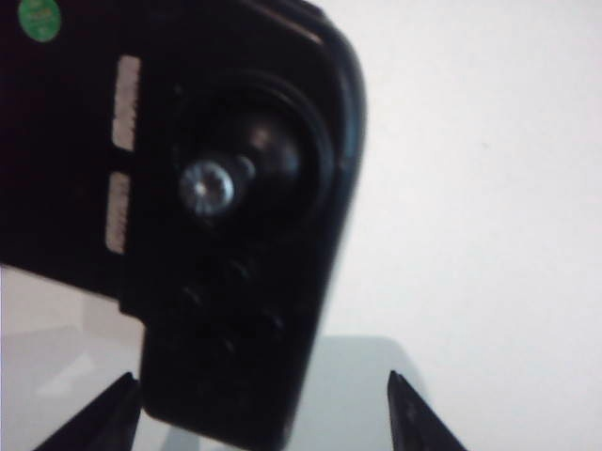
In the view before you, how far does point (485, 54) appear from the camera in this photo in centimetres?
10.6

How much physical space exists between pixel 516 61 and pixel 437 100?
2.0 centimetres

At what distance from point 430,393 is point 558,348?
39 mm

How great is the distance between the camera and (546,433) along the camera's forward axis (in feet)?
0.426

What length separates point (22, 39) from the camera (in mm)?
95

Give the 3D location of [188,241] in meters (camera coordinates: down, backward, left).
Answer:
(0.004, -0.088, 0.024)

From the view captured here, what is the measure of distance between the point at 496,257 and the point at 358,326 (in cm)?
4.5

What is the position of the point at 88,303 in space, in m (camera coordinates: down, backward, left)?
(0.028, -0.149, 0.075)

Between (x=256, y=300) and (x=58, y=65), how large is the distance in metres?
0.068

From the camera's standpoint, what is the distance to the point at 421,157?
0.378ft

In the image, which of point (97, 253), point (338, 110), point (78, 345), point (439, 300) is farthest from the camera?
point (78, 345)

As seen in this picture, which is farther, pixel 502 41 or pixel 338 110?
pixel 502 41

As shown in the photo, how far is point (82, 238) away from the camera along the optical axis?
105mm

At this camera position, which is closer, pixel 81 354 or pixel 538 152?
pixel 538 152

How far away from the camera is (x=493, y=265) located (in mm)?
119

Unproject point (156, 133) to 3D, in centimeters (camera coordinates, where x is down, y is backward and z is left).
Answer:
(-1.8, -8.4, 2.9)

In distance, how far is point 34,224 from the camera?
10.7 centimetres

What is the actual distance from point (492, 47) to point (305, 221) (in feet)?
0.220

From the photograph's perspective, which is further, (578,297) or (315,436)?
(315,436)

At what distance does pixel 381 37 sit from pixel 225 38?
49 mm

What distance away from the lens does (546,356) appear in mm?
124

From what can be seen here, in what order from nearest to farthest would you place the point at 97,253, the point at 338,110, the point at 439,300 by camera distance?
the point at 338,110 → the point at 97,253 → the point at 439,300

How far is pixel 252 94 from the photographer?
7.7 centimetres
